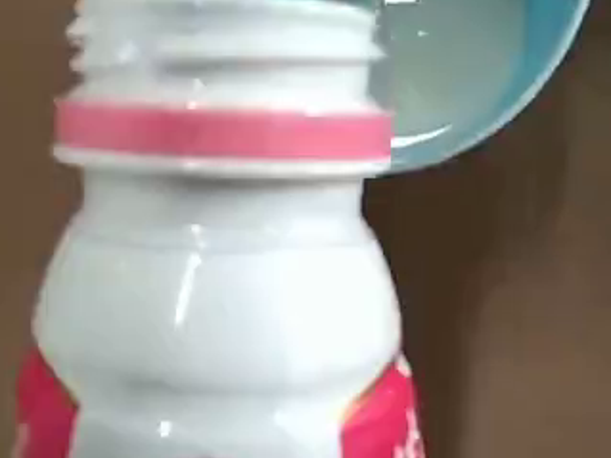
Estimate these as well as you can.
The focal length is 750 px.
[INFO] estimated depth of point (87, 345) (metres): 0.076
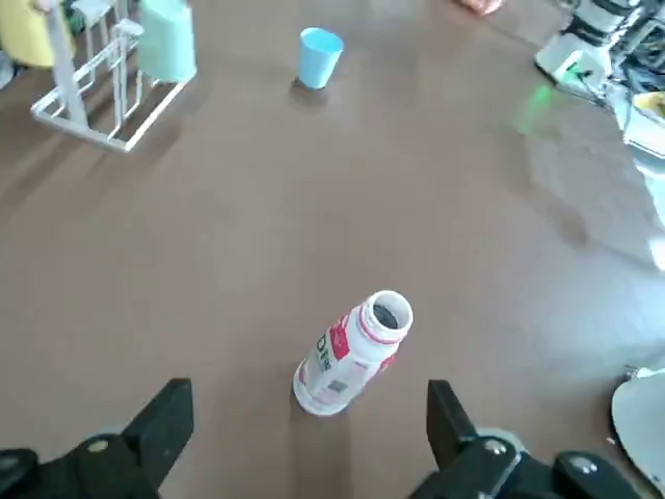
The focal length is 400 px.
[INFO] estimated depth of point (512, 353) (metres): 0.561
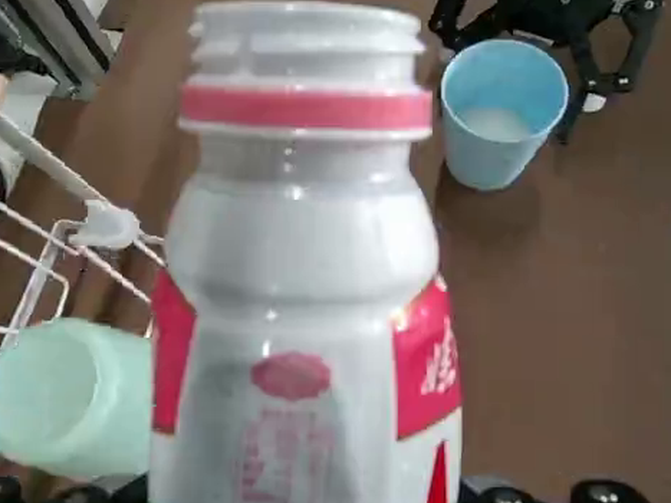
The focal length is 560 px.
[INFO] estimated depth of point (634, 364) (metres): 0.352
